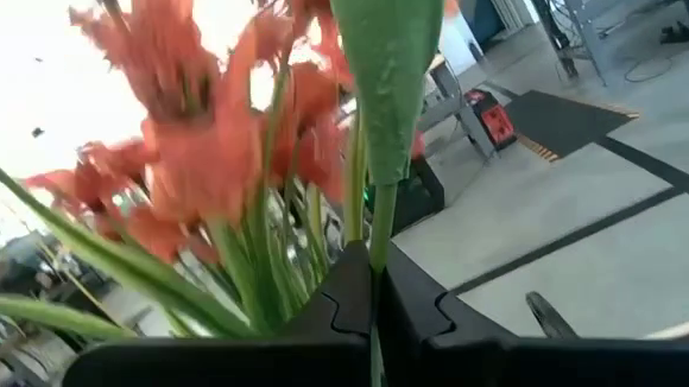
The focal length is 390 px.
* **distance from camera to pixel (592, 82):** 2.89 m
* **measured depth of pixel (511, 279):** 1.71 m
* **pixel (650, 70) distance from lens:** 2.51 m
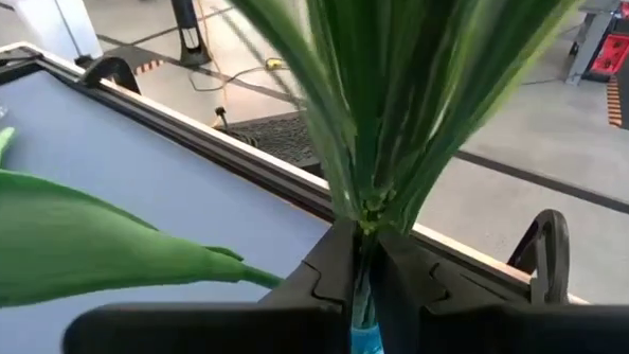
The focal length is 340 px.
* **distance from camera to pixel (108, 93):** 0.49 m
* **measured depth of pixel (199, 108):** 2.19 m
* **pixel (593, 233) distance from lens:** 1.35 m
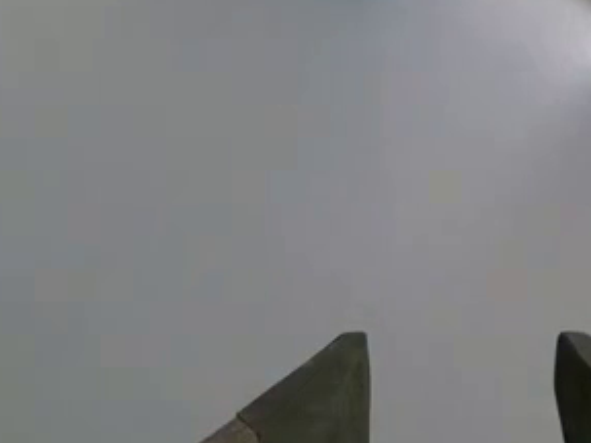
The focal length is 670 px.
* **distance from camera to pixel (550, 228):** 0.31 m
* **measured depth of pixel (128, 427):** 0.18 m
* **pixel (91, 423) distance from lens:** 0.18 m
